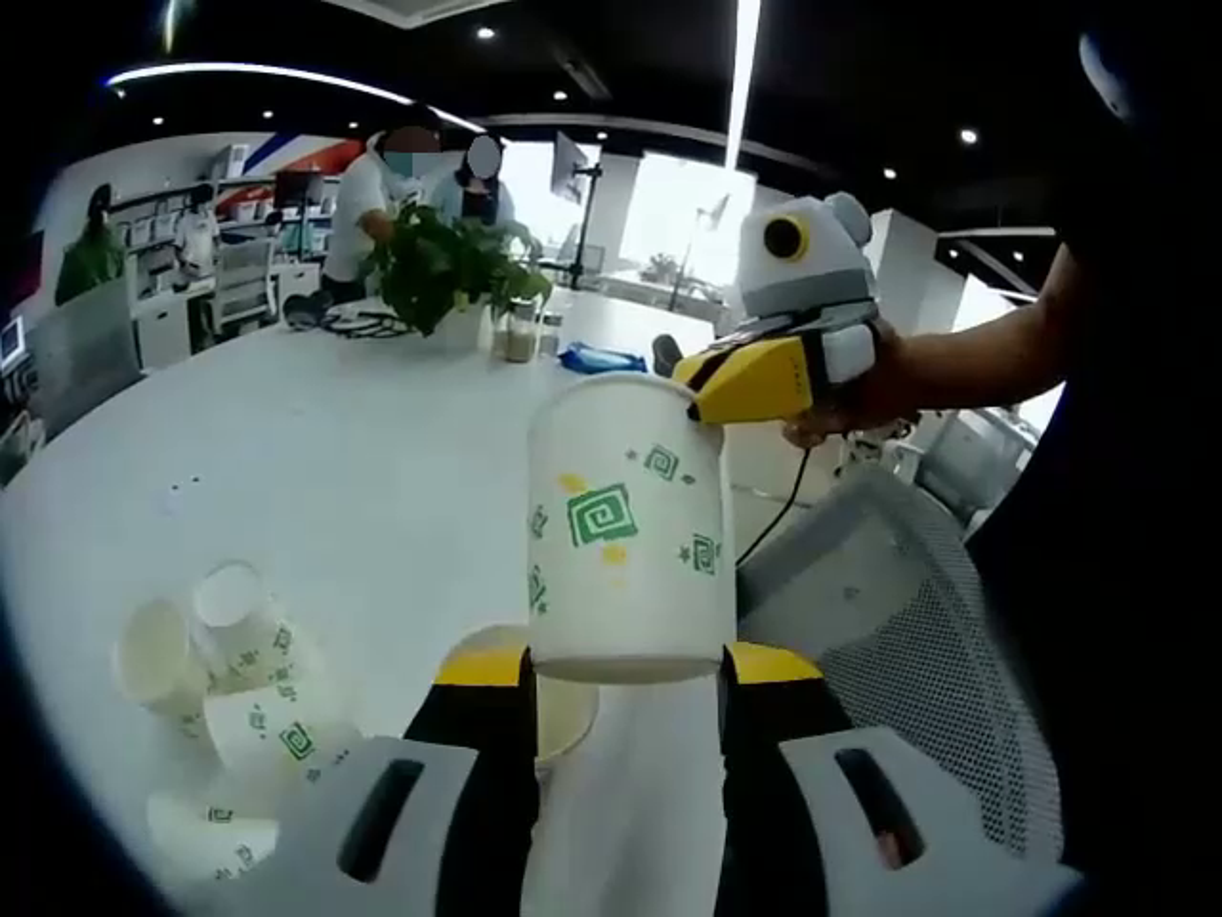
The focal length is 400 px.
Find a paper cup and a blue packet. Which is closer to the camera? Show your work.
Paper cup: at (631, 577), depth ≈ 10.0 cm
Blue packet: at (583, 358), depth ≈ 79.2 cm
Depths: 10.0 < 79.2
Answer: paper cup
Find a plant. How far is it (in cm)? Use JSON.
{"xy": [434, 266], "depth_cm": 58.4}
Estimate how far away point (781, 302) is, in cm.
20.6
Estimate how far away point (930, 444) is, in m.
1.601
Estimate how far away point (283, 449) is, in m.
0.370
